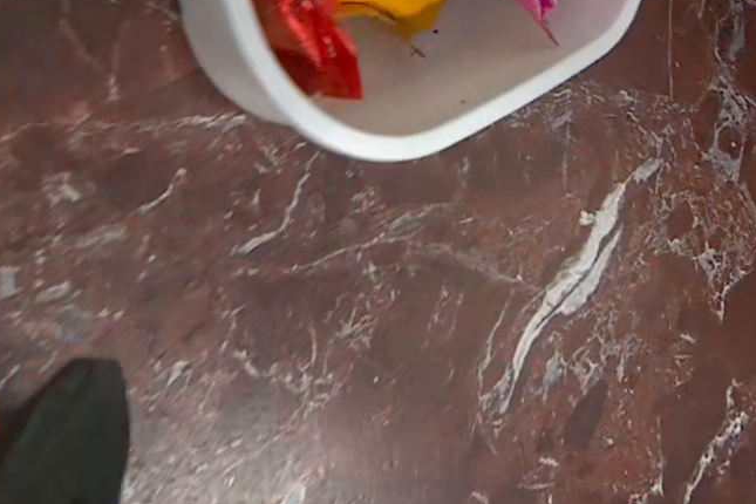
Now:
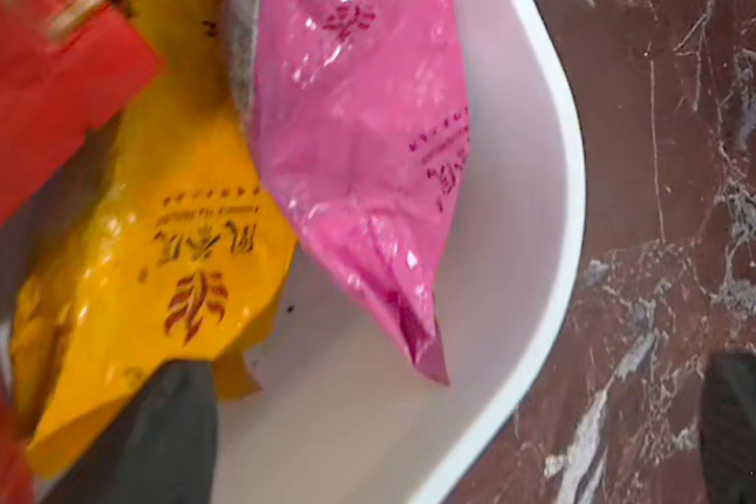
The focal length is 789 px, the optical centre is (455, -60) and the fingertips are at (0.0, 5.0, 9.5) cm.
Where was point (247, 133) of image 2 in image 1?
out of view
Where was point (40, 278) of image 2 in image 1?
out of view
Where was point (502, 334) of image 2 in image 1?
[582, 26]
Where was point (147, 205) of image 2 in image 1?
out of view
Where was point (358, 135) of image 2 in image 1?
out of view
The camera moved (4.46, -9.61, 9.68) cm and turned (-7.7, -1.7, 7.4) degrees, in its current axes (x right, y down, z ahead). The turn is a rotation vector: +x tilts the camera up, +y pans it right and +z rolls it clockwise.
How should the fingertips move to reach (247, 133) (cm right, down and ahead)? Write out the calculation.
In image 1: out of view, so can't triangulate
Depth by eye ~ 14.4 cm
Right of the camera ~ -3.8 cm
Down from the camera ~ 3.3 cm
From the fingertips = (right, down, depth) - fingertips = (-3.8, 3.3, 14.4) - (0.0, 5.0, 9.5) = (-3.8, -1.7, 4.9) cm
Between the fingers? no
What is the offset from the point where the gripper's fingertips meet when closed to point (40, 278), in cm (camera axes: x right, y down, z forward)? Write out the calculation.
In image 1: out of view, so can't triangulate
Depth by eye ~ 14.4 cm
Right of the camera ~ -7.6 cm
Down from the camera ~ 5.8 cm
From the fingertips = (right, down, depth) - fingertips = (-7.6, 5.8, 14.4) - (0.0, 5.0, 9.5) = (-7.6, 0.8, 4.9) cm
Between the fingers? no
